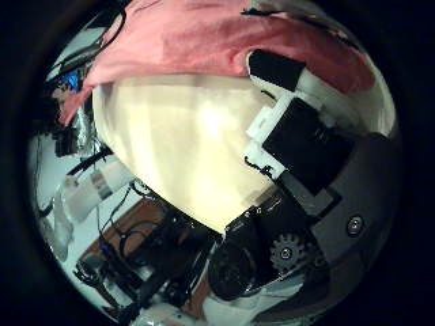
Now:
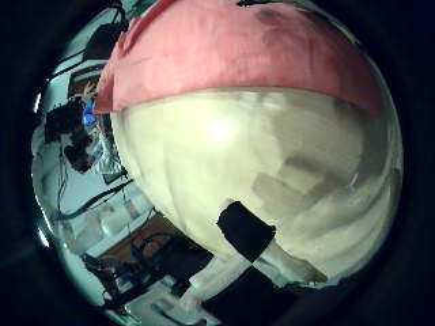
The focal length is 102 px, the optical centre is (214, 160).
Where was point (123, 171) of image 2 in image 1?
[101, 154]
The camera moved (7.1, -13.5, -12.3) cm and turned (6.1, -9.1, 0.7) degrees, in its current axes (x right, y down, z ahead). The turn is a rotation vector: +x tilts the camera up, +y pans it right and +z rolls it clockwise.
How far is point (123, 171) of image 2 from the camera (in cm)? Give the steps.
In image 1: (101, 154)
Lens distortion: too large to triangulate
Depth by eye ≈ 124.3 cm
